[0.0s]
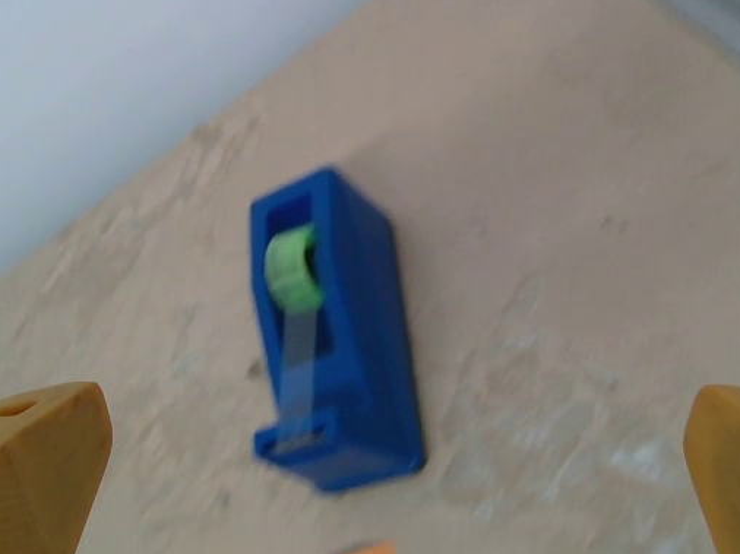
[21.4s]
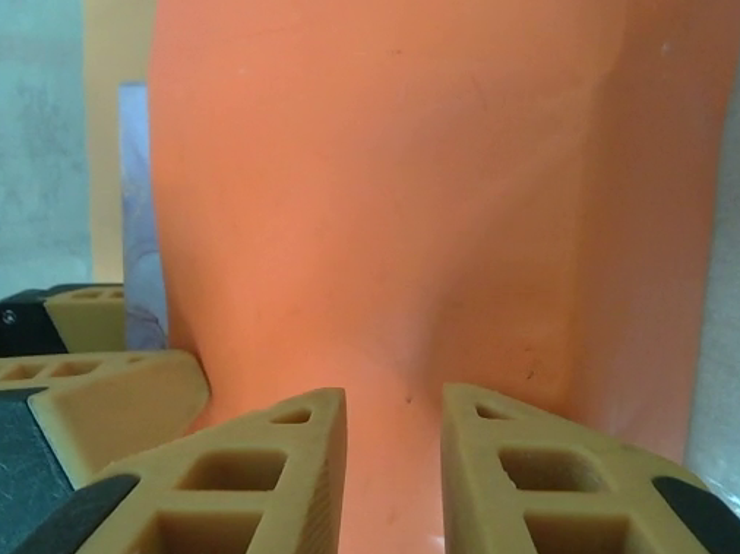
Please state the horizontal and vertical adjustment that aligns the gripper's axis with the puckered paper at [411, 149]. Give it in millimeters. 2 millimetres right and 35 millimetres up.
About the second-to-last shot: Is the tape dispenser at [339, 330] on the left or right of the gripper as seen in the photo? Left.
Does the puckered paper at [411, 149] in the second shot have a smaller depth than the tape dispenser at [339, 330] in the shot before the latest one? Yes.
